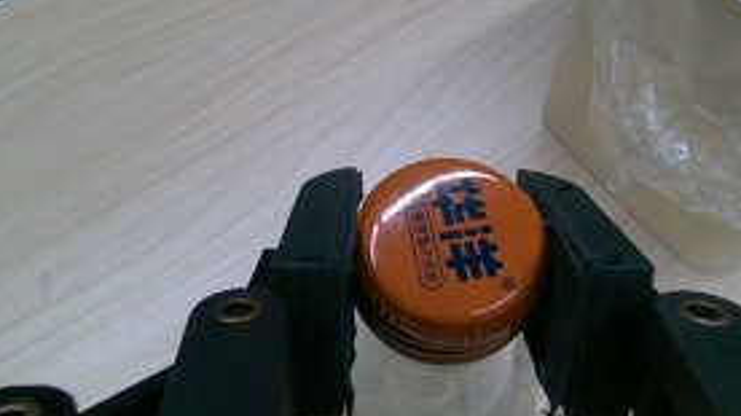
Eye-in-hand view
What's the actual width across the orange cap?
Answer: 1.1 in
